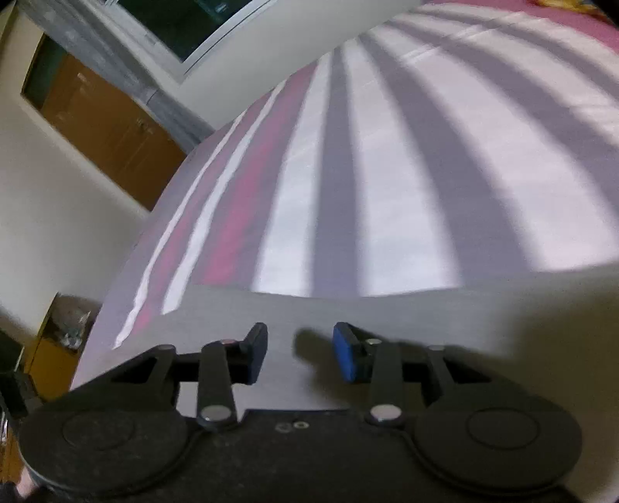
- From the camera's point of view, is the wooden door at (112, 132) more than 3.8 meters away? Return a boolean.
- false
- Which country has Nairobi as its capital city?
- Nairobi is the capital of Kenya.
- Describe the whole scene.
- A tilted view shows a bed-like surface covered with a striped cloth in purple-grey, white and pink. Behind it are pale walls, a window, a curtain and a brown wooden door. A black gripper with two fingers is along the bottom of the picture.
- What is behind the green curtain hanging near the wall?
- The curtain is grey, not green.
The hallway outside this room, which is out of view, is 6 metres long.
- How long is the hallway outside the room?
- The hallway is 6 metres long.
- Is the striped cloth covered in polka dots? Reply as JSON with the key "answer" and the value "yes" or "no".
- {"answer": "no"}
